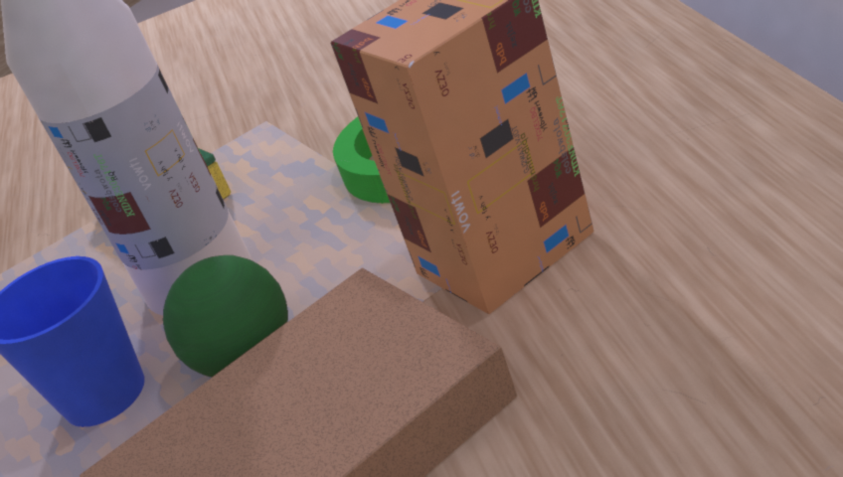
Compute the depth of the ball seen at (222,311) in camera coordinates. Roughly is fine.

Roughly 56 centimetres

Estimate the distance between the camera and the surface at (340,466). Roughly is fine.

Roughly 47 centimetres

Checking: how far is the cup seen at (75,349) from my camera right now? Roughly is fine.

Roughly 57 centimetres

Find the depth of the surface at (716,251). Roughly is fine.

Roughly 57 centimetres

